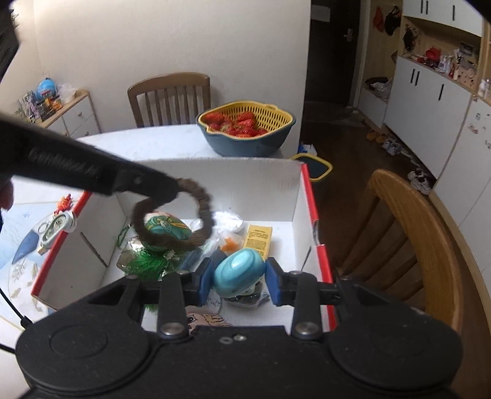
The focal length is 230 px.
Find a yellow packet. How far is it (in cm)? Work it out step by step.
Position in the image: (258, 238)
Endpoints: (245, 238), (269, 244)
Size in pixels = √((269 − 245)² + (244 − 238)²) = 25 px
Physical size ≈ 3.1 cm
Distance = focal length × physical size / size in pixels = 230 × 3.1 / 25 = 28.5 cm
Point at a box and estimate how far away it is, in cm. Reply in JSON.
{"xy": [270, 191], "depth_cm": 30.9}
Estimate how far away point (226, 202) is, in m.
0.330
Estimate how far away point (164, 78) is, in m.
1.012
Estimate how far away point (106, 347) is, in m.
0.043
